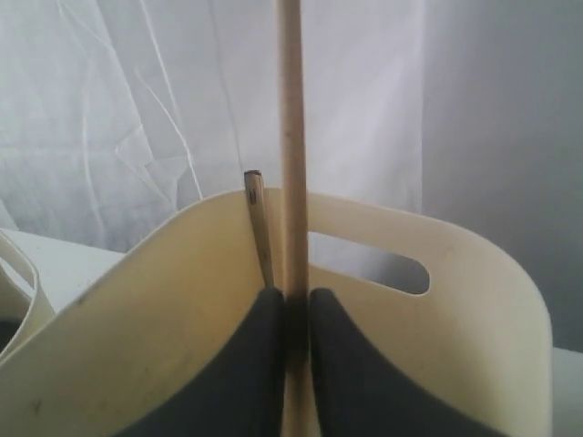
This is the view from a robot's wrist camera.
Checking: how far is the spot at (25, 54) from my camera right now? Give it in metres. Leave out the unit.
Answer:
0.439
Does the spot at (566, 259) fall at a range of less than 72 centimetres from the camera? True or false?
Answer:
true
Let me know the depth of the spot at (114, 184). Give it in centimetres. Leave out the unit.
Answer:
51.4
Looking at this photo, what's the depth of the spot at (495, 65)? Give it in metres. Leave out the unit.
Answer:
0.264
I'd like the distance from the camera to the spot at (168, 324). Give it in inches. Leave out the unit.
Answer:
9.5
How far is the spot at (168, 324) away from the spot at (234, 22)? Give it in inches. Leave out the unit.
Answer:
8.5
